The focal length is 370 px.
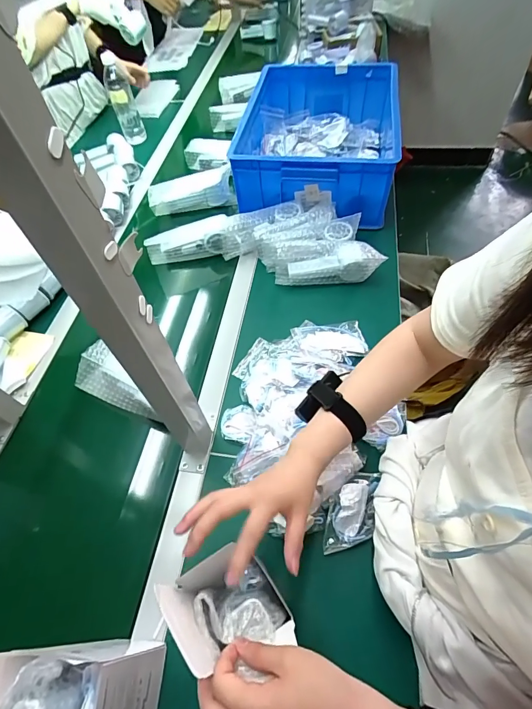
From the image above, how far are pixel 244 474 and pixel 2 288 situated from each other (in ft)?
1.888

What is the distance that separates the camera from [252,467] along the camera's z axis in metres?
0.533

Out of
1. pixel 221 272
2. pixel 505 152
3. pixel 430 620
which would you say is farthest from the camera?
pixel 505 152

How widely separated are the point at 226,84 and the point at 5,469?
120.4 cm

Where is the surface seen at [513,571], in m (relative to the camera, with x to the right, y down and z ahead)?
(0.154, 0.136, 0.234)

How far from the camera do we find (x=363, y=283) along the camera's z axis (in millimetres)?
739

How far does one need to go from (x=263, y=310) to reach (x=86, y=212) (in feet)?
1.635

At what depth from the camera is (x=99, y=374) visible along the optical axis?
630 millimetres

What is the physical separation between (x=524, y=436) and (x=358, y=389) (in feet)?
0.687

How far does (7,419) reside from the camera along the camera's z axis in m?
0.621

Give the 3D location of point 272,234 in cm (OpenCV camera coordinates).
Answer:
(1.4, -23.6, 73.8)

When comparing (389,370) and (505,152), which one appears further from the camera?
(505,152)

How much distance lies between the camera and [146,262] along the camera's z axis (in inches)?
32.03

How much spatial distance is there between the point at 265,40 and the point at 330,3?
9.61 inches

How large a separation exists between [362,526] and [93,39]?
4.931ft

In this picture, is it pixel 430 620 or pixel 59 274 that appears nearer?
pixel 59 274

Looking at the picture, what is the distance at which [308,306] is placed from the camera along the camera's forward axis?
0.748 metres

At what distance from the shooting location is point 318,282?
2.437 ft

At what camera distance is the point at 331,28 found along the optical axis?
1.215m

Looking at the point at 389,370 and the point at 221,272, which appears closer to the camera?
the point at 389,370

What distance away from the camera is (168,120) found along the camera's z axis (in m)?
1.255

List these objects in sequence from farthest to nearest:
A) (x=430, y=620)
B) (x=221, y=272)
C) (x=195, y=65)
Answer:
(x=195, y=65), (x=221, y=272), (x=430, y=620)

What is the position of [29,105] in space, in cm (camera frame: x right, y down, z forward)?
(-12.7, -13.4, 20.2)
